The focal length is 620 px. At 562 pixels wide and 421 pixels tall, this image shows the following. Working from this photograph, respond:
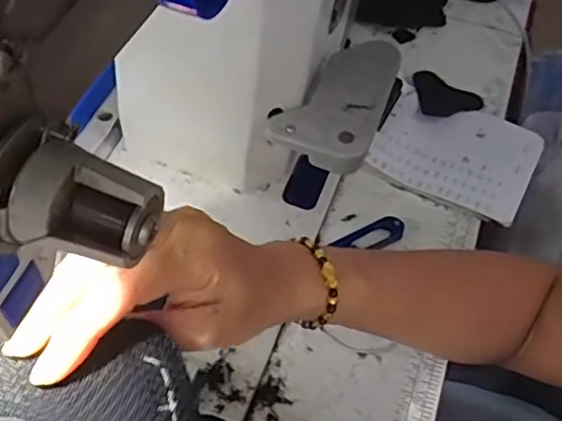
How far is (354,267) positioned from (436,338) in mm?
80

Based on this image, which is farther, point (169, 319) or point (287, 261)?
point (287, 261)

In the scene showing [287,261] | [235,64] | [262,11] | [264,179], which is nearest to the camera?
[287,261]

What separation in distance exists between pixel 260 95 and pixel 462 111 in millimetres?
201

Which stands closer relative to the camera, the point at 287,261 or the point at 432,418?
the point at 287,261

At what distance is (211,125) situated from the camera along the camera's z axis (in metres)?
0.43

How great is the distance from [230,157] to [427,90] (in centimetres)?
19.5

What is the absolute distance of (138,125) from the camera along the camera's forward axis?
460mm

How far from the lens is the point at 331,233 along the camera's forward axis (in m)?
0.48

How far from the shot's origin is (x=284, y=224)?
480mm

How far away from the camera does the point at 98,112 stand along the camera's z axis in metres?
0.53

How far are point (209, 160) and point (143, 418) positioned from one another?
262mm

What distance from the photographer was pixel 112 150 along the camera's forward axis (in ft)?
1.66

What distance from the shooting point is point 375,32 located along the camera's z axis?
591 millimetres

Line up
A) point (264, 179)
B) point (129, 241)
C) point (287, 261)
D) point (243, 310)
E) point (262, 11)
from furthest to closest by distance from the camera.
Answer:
point (264, 179) → point (262, 11) → point (287, 261) → point (243, 310) → point (129, 241)

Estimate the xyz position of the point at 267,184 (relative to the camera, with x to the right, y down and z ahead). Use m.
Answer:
(-0.010, -0.021, 0.486)

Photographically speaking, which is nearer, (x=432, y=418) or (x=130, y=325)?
(x=130, y=325)

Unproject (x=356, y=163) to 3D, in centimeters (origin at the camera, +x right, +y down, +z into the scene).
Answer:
(4.9, -3.1, 40.5)

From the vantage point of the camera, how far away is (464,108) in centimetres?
52.6

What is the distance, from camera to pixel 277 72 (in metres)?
0.40

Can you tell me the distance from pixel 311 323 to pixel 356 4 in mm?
365

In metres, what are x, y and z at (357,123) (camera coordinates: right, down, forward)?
(0.052, -0.059, 0.415)
